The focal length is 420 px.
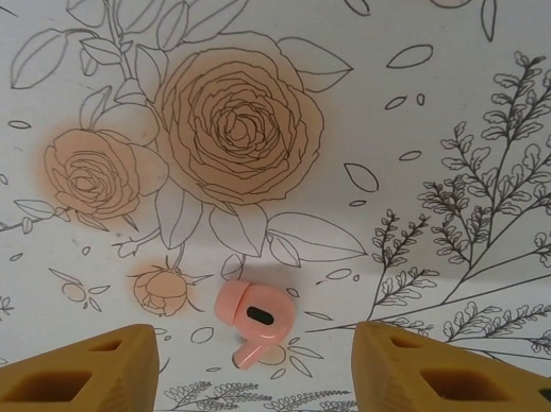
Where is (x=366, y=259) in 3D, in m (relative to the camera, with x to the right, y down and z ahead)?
(0.023, 0.014, 0.108)

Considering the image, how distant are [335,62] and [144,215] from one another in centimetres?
6.2

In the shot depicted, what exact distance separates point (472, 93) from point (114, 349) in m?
0.087

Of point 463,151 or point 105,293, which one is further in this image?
point 105,293

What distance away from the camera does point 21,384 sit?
66mm

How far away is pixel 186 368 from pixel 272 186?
76mm

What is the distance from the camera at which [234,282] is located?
116mm

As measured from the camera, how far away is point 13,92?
9.7 centimetres

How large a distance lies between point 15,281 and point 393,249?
116mm

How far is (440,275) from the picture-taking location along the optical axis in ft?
0.355

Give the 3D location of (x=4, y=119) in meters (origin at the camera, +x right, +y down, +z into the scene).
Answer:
(-0.068, -0.022, 0.101)

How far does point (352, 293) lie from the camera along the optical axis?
0.376ft

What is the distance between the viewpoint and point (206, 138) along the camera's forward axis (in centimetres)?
9.7

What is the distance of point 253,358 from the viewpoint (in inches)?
4.82

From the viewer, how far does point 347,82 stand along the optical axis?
0.087m

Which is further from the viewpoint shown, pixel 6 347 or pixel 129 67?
pixel 6 347

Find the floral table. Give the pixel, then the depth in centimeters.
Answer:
(445, 98), 8.6 centimeters

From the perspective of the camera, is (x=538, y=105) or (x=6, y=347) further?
(x=6, y=347)
